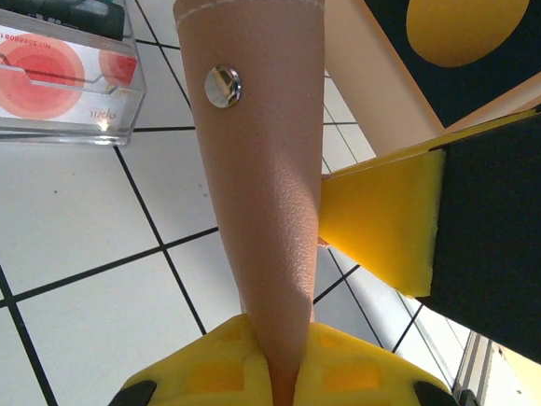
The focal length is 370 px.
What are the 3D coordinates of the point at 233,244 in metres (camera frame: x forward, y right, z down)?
(0.068, -0.007, 0.008)

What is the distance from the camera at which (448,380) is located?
0.473m

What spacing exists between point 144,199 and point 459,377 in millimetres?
480

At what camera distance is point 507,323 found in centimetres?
6.6

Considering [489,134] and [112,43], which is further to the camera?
[112,43]

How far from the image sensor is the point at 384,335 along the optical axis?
1.371 ft

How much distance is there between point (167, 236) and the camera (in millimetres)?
276

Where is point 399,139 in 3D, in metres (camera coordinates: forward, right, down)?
(0.689, 0.240, -0.118)

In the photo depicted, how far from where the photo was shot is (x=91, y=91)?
0.238 m

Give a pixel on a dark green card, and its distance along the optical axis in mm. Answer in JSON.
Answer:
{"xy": [73, 5], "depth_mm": 240}

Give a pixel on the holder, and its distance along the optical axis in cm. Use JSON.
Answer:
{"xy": [269, 168], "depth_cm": 6.2}

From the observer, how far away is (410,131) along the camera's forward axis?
677 millimetres

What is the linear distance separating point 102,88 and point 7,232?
0.365ft

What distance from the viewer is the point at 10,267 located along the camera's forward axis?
0.641 feet

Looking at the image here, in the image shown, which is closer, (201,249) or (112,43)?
(112,43)

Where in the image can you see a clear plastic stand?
(55,125)

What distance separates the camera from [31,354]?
0.184 m

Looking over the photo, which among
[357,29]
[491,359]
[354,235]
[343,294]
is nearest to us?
[354,235]

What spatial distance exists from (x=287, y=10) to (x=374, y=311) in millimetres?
415

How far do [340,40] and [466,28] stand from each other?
220mm
